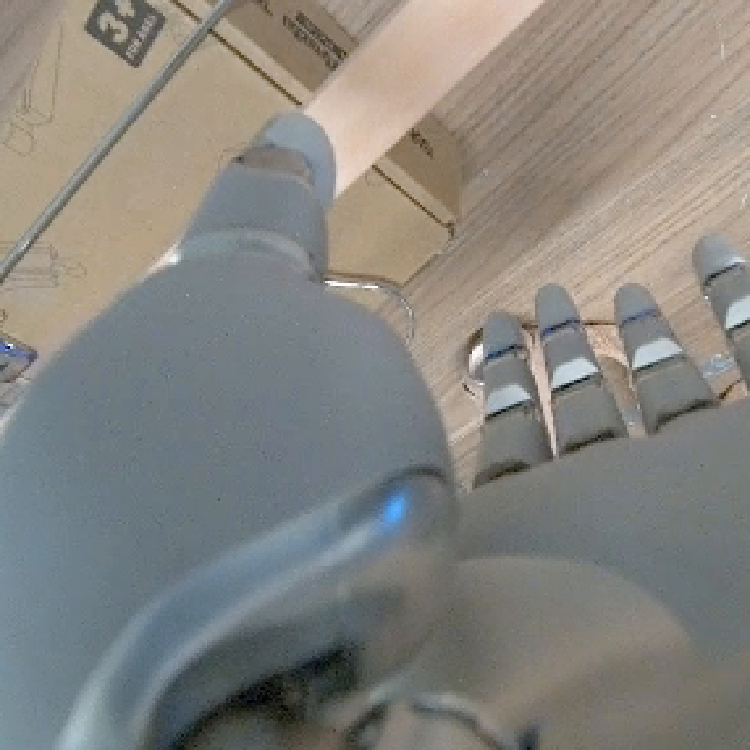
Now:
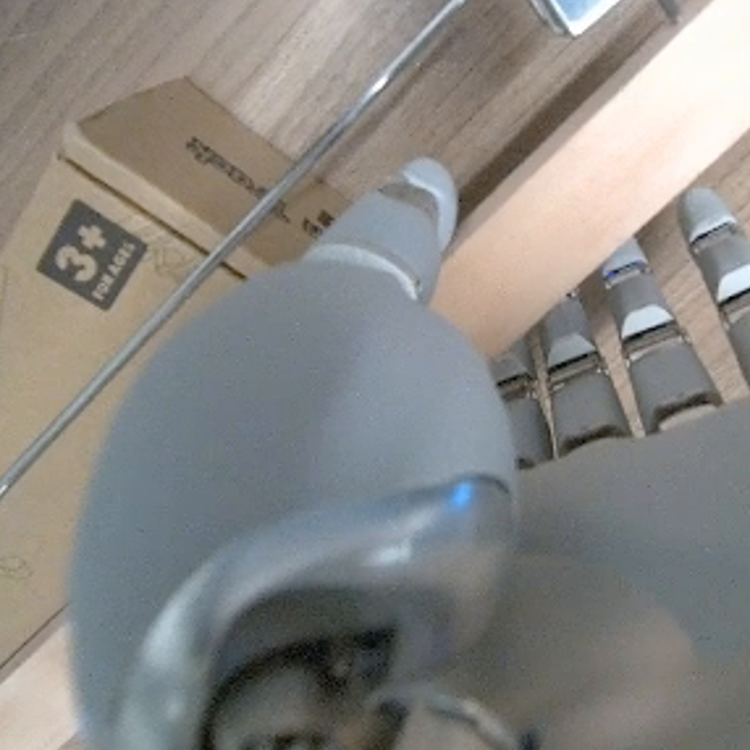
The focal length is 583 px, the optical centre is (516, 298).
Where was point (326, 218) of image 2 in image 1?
[302, 19]
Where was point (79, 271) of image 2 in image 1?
[116, 34]
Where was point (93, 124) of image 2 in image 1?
out of view
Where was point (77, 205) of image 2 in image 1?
out of view
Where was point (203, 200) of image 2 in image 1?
out of view
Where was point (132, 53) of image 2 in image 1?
out of view
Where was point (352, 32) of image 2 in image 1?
out of view
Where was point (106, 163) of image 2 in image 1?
out of view
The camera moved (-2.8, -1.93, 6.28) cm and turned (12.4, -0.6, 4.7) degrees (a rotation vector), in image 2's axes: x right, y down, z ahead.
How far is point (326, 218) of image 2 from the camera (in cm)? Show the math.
Match in image 1: (302, 19)
Lens distortion: small, but non-square pixels can throw off triangulation
Estimated depth ≈ 18.7 cm
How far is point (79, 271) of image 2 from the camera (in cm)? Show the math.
Match in image 1: (116, 34)
Lens distortion: small, but non-square pixels can throw off triangulation
Estimated depth ≈ 14.0 cm
